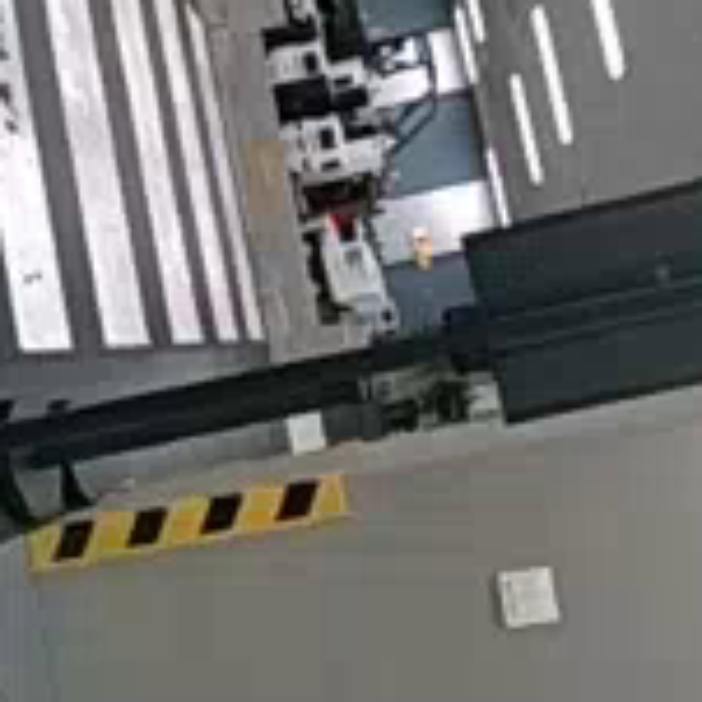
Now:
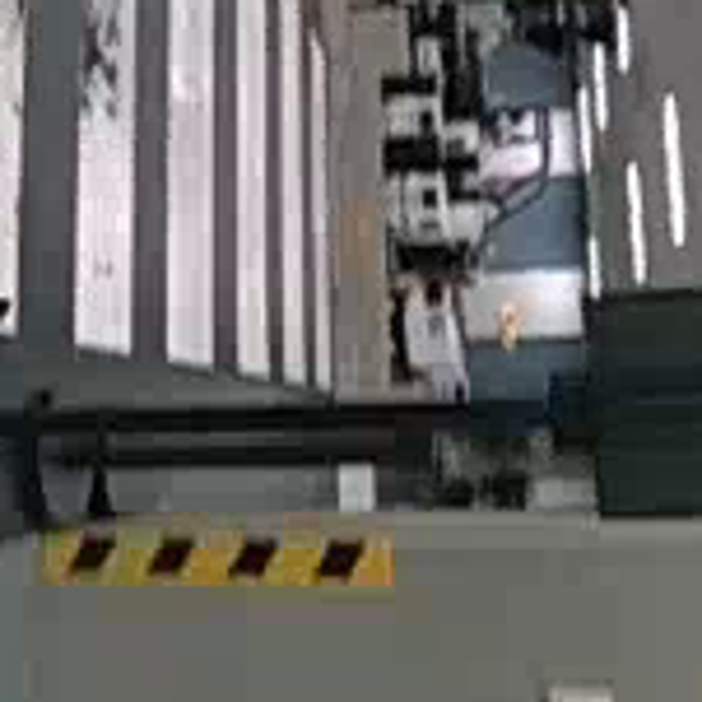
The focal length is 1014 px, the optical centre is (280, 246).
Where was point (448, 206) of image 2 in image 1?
[346, 143]
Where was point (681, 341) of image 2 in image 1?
[546, 265]
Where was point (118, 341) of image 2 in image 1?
[59, 343]
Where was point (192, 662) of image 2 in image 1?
[183, 614]
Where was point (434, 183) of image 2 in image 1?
[329, 123]
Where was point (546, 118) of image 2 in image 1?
[425, 42]
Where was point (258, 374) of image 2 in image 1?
[193, 341]
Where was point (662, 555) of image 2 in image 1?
[572, 441]
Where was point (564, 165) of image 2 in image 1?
[451, 81]
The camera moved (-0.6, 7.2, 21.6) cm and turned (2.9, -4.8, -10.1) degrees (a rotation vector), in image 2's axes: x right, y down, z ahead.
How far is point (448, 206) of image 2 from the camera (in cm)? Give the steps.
In image 1: (346, 143)
Lens distortion: small
Corrected for the turn = (346, 143) rotated by (-2.9, 4.8, 10.1) degrees = (444, 214)
Shift in y = 214 - 206 = 8 px, too small to triangulate
Depth by eye ~ 965.4 cm
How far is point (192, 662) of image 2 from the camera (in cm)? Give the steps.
In image 1: (183, 614)
Lens distortion: small
Corrected for the turn = (183, 614) rotated by (-2.9, 4.8, 10.1) degrees = (199, 654)
Shift in y = 654 - 662 = -8 px, too small to triangulate
Depth by eye ~ 217.9 cm
